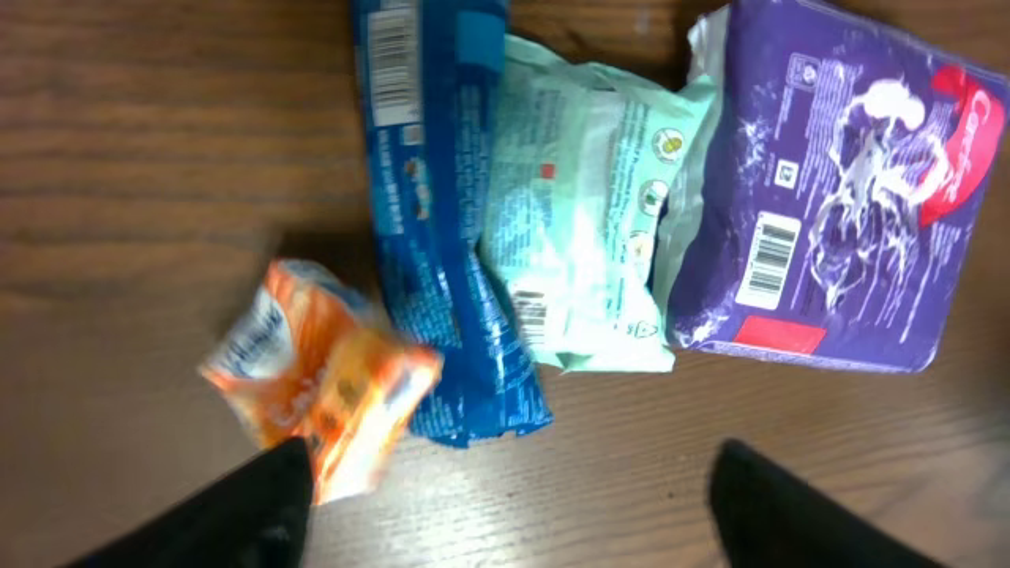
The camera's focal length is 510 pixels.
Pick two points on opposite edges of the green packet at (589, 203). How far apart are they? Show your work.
Actual size ≈ 11.8 cm
Edges: (564, 368), (610, 67)
Size in the image = √((610 − 564)² + (368 − 67)²) = 304 px
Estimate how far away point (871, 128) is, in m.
0.175
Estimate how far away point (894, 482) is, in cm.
29.6
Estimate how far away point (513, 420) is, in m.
0.202
